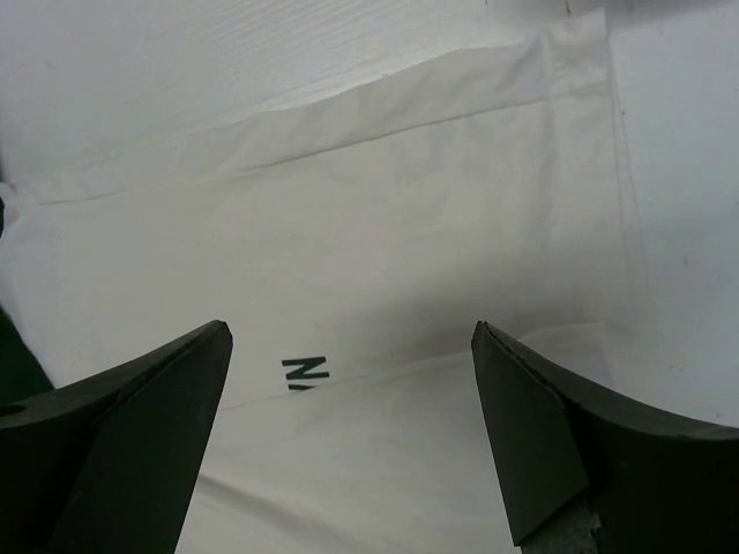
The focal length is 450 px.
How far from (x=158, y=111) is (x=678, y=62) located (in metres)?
0.28

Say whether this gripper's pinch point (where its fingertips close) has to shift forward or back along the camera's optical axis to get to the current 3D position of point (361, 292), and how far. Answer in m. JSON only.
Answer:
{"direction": "forward", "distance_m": 0.121}

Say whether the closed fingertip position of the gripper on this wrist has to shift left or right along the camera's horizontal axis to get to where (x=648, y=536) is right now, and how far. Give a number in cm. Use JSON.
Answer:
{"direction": "right", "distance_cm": 4.5}

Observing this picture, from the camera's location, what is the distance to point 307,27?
0.25 metres

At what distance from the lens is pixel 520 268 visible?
0.25 m

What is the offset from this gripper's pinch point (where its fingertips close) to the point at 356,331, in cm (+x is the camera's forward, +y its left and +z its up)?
(12.6, 0.2, -1.2)

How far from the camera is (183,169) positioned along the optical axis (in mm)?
278

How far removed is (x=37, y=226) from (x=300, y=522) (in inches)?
10.67

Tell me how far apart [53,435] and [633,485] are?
84 millimetres

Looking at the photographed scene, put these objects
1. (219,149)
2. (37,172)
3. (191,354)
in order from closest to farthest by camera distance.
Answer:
(191,354) → (219,149) → (37,172)

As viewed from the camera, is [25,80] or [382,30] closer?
[382,30]

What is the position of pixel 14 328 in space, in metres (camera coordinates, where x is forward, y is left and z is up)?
(0.326, 0.259, -0.032)

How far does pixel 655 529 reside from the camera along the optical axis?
60 mm

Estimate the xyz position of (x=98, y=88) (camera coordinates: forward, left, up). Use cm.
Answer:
(27.9, 16.9, 12.2)

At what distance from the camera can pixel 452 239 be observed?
0.25m

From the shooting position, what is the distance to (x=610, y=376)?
25.0 centimetres

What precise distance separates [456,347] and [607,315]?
3.31 inches

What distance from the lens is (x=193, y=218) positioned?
0.28 meters

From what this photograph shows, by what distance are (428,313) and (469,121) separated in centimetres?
10.8

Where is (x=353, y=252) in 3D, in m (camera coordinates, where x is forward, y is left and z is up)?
(0.266, 0.009, 0.019)

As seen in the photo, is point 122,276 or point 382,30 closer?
point 382,30

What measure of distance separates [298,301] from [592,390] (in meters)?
0.21

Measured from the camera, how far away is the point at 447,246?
25.5cm

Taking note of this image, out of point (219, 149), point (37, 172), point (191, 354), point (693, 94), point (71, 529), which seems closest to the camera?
point (71, 529)

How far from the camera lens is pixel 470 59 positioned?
0.24m

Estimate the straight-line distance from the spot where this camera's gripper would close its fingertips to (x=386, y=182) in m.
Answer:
0.13
